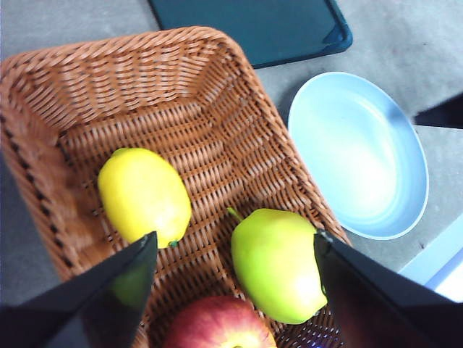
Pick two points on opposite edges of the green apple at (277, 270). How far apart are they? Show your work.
Actual size: about 8.6 cm
Endpoints: (268, 208), (286, 323)
Apparent size = sqrt((286 - 268)^2 + (323 - 208)^2) = 116 px
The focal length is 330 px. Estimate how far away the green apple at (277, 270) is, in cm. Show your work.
Distance = focal length * actual size / apparent size = 330 * 8.6 / 116 = 24.5 cm
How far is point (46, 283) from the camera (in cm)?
23.4
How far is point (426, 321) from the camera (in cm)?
6.8
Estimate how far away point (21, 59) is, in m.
0.214
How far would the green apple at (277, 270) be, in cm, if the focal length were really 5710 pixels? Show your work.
Distance = focal length * actual size / apparent size = 5710 * 8.6 / 116 = 423.3 cm
